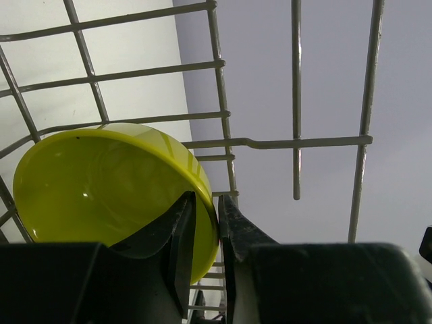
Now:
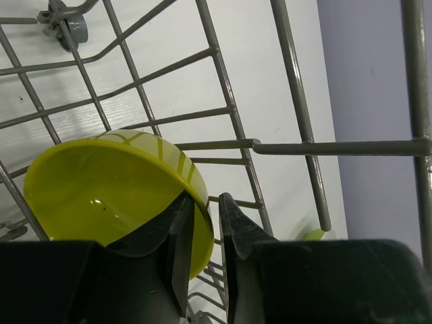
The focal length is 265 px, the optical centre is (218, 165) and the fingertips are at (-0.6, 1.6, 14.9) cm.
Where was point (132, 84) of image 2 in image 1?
[86, 78]
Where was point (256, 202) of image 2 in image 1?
[230, 191]
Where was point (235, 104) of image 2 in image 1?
[226, 110]
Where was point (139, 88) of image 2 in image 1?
[93, 85]
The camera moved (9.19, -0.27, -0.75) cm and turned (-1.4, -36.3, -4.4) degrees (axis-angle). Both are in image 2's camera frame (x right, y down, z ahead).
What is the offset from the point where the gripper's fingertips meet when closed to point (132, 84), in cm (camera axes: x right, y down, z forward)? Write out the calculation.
In image 1: (86, 78)
Lens distortion: small
With the camera's turn undone = (86, 78) rotated by (1.4, 36.3, 4.4) degrees = (270, 76)
Shift in x = 270 - 132 = 138 px
Pixels from centre = 270 - 218 = 52 px
Depth = (focal length * move right - pixels from centre * move ahead) / shift = (265 * 9.19 - 52 * (-0.75)) / 138 = (2435.35 - (-39)) / 138 = 2474.35 / 138 = 17.9 cm
Right of the camera = (x - centre x) * depth / focal length = (132 - 218) * 17.9 / 265 = -5.8 cm
Down from the camera = (y - centre y) * depth / focal length = (84 - 165) * 17.9 / 265 = -5.5 cm
From the fingertips = (right, down, depth) - fingertips = (-5.8, -5.5, 17.9) - (-0.6, 1.6, 14.9) = (-5.2, -7.1, 3.0) cm
Would closing now pinch that exact spot? no
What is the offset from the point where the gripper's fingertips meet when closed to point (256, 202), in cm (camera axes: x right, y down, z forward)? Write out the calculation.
In image 1: (230, 191)
Lens distortion: small
With the camera's turn undone = (230, 191) rotated by (1.4, 36.3, 4.4) degrees = (428, 200)
Shift in x = 428 - 256 = 172 px
Pixels from centre = 428 - 218 = 210 px
Depth = (focal length * move right - pixels from centre * move ahead) / shift = (265 * 9.19 - 210 * (-0.75)) / 172 = (2435.35 - (-157.5)) / 172 = 2592.85 / 172 = 15.1 cm
Right of the camera = (x - centre x) * depth / focal length = (256 - 218) * 15.1 / 265 = 2.2 cm
Down from the camera = (y - centre y) * depth / focal length = (202 - 165) * 15.1 / 265 = 2.1 cm
From the fingertips = (right, down, depth) - fingertips = (2.2, 2.1, 15.1) - (-0.6, 1.6, 14.9) = (2.8, 0.5, 0.2) cm
Would closing now pinch that exact spot? maybe
